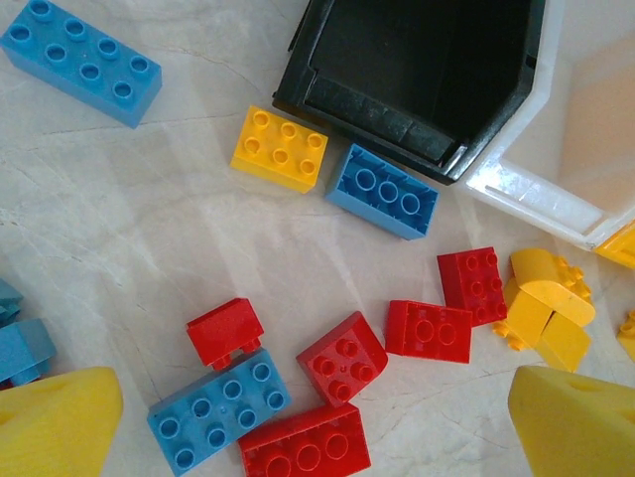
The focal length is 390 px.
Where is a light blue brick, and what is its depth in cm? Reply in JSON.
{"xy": [375, 191], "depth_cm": 23.0}
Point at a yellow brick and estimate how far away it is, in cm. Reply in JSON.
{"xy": [281, 151], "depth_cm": 21.4}
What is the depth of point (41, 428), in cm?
6.8
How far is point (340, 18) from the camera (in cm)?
26.2
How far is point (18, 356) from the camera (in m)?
0.15
